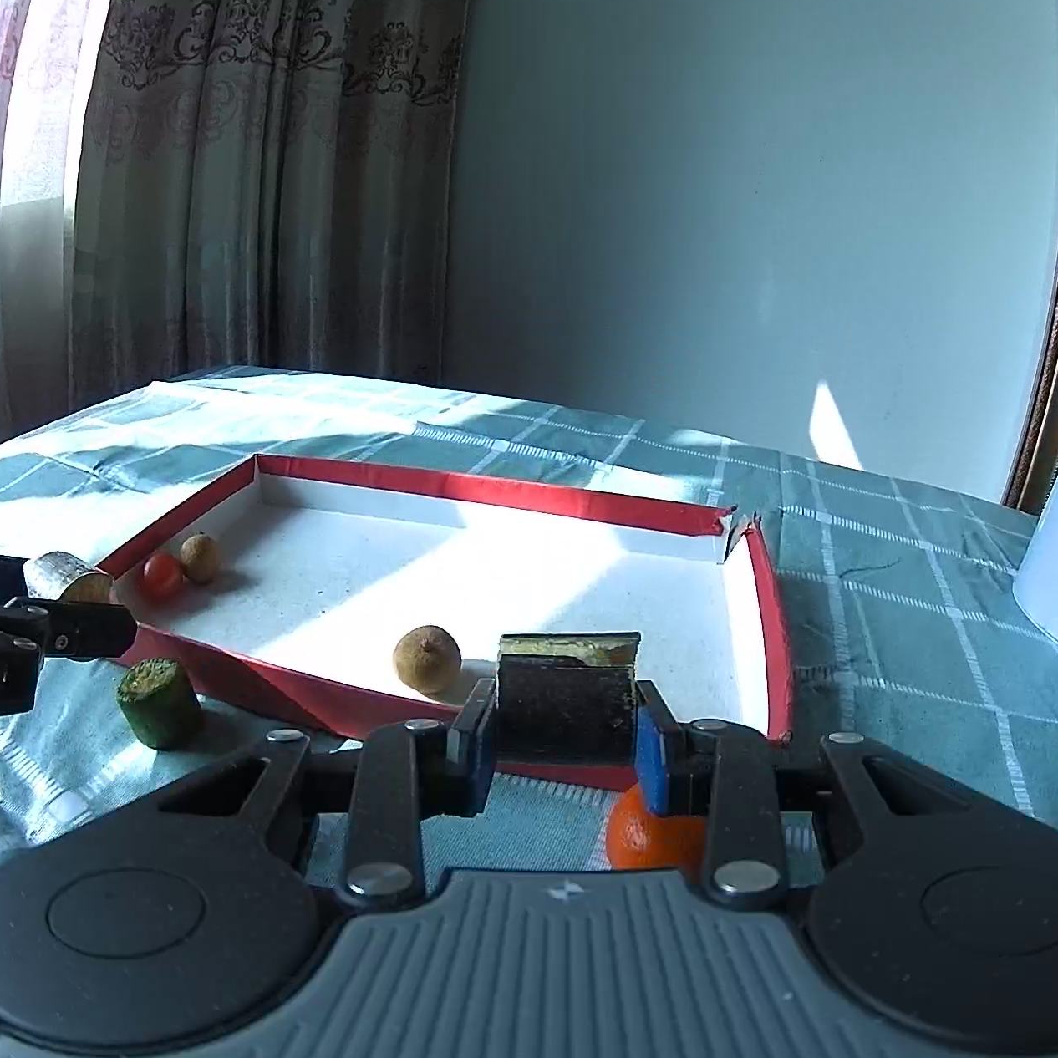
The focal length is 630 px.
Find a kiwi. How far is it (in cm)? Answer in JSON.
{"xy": [429, 661], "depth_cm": 24.5}
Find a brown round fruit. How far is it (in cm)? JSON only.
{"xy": [201, 559], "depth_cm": 29.4}
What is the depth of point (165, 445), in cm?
48.4
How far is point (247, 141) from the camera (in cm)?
79.3
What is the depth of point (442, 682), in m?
0.248
